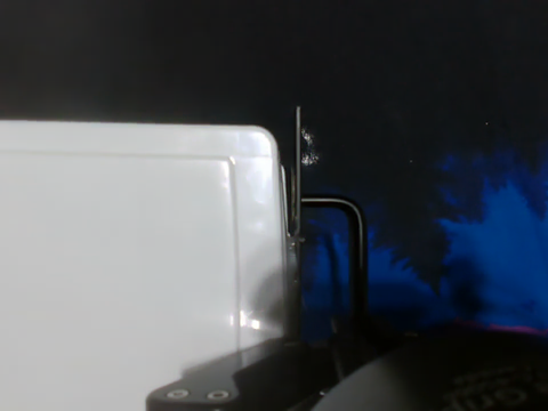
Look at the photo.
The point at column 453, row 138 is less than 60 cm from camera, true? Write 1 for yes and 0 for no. 1
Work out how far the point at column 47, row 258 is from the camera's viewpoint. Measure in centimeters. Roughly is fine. 17 cm
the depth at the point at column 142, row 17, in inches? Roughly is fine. 15 in
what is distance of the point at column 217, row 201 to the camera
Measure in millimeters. 163 mm
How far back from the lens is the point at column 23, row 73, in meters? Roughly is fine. 0.38 m
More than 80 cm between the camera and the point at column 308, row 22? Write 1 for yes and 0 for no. 0
